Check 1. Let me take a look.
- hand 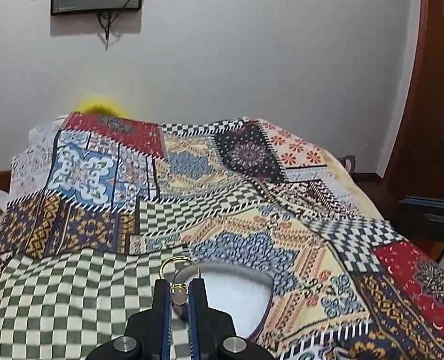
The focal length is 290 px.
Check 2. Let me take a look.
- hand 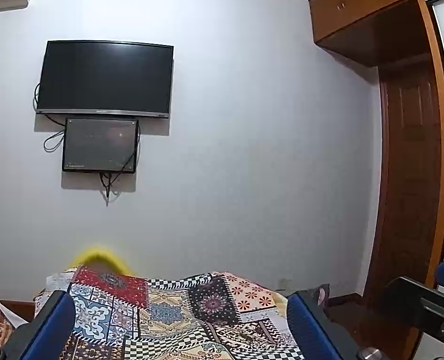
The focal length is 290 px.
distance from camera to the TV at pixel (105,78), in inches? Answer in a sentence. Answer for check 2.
I'd estimate 54.8 in.
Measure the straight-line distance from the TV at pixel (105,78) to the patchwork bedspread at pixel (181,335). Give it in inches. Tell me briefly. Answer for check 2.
approx 51.5 in
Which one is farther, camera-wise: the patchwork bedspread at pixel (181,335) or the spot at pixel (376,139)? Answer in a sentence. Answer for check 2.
My answer is the spot at pixel (376,139).
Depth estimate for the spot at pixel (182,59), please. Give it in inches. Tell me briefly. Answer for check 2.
Around 63.4 in.
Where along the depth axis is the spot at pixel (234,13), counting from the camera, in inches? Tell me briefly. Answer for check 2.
Roughly 68.0 in from the viewpoint.
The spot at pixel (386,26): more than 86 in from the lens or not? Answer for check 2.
No.
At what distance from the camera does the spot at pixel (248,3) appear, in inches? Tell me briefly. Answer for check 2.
69.5 in.
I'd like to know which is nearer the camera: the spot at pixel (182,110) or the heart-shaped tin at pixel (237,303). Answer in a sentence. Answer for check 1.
The heart-shaped tin at pixel (237,303) is the nearer one.
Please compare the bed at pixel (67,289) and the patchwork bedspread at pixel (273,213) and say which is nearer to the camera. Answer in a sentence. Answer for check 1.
The closer one is the bed.
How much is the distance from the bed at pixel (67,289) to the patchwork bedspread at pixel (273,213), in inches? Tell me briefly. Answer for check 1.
Roughly 11.4 in.
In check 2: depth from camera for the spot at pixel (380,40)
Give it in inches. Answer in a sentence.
I'd say 65.9 in.
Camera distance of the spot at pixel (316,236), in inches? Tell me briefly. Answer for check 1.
Depth: 13.8 in.
